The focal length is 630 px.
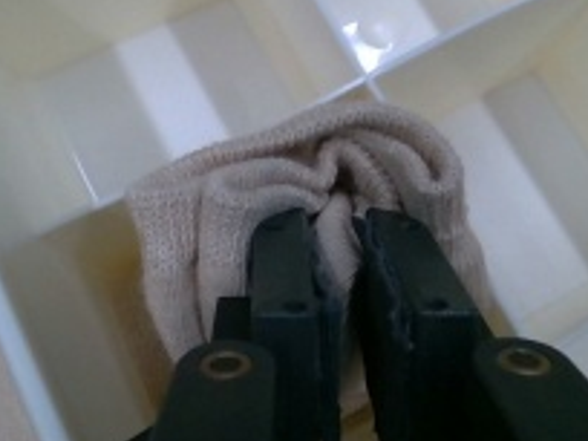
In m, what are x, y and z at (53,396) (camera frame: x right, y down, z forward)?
(-0.028, 0.020, 0.072)

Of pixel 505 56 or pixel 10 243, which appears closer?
pixel 10 243

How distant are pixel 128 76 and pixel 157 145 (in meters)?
0.021

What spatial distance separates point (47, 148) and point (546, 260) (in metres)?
0.127

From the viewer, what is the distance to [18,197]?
10.6 centimetres

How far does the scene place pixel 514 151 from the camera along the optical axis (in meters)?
0.165

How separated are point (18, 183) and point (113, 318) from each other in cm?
4.7

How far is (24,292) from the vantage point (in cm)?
8.3

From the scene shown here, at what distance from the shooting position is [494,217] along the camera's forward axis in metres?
0.160

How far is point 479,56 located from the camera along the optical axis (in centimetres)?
13.8

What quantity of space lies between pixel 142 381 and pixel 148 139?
0.196 feet

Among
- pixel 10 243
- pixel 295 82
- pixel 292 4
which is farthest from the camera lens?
pixel 295 82

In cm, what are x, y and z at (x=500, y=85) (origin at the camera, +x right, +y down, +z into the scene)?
(5.4, -3.6, 16.6)

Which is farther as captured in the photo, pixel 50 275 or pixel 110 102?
pixel 110 102

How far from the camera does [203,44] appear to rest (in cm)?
16.6

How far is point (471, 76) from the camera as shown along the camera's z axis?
0.483 feet

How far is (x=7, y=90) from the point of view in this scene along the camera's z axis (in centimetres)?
14.5

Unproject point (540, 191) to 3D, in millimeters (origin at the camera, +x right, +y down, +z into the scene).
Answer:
(64, -7, 163)

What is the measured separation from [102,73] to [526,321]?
0.124 meters

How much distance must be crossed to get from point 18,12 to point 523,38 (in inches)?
4.43

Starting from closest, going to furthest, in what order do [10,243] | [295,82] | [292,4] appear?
[10,243] < [292,4] < [295,82]

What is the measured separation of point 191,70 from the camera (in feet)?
0.539

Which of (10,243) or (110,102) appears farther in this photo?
(110,102)
